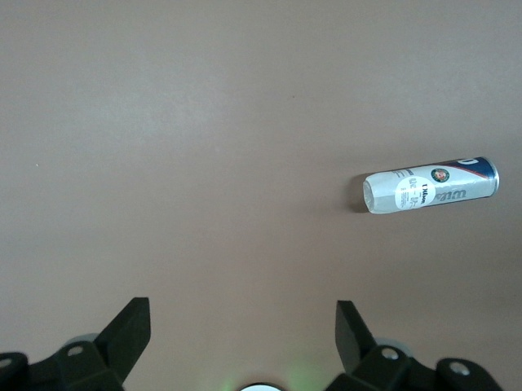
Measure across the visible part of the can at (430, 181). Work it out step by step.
Actual span: about 6.9 cm
Opposite edges: (428, 166), (434, 204)
Span in pixels = sqrt((434 - 428)^2 + (204 - 166)^2) = 38 px
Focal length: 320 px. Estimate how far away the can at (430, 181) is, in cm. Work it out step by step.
Depth = focal length * actual span / span in pixels = 320 * 6.9 / 38 = 58.1 cm
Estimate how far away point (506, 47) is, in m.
0.557
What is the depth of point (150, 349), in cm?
69.5
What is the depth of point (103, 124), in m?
0.592
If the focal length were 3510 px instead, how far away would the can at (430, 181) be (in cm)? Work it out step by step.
Depth = focal length * actual span / span in pixels = 3510 * 6.9 / 38 = 637.3 cm
